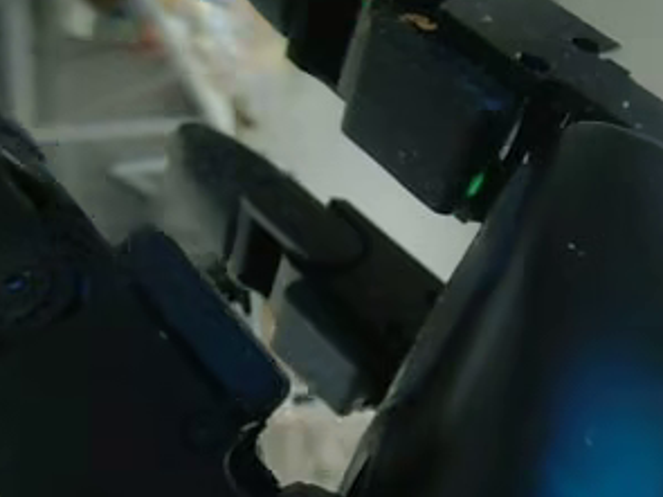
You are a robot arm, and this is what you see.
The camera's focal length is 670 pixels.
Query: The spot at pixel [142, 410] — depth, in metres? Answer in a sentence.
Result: The depth of the spot at pixel [142, 410] is 0.073 m.
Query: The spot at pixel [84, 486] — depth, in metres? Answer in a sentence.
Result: The depth of the spot at pixel [84, 486] is 0.071 m.
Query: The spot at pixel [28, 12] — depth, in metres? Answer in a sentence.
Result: The depth of the spot at pixel [28, 12] is 3.083 m.
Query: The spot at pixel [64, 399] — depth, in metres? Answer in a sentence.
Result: The depth of the spot at pixel [64, 399] is 0.073 m.
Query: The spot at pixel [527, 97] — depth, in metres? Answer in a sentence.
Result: The depth of the spot at pixel [527, 97] is 0.088 m.
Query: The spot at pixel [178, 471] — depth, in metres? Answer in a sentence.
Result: The depth of the spot at pixel [178, 471] is 0.071 m.
